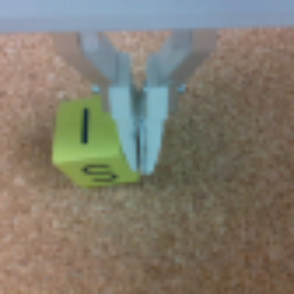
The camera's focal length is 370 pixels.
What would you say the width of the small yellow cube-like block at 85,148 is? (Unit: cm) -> roughly 2.8 cm
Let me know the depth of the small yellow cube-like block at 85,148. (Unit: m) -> Maybe 0.160 m.
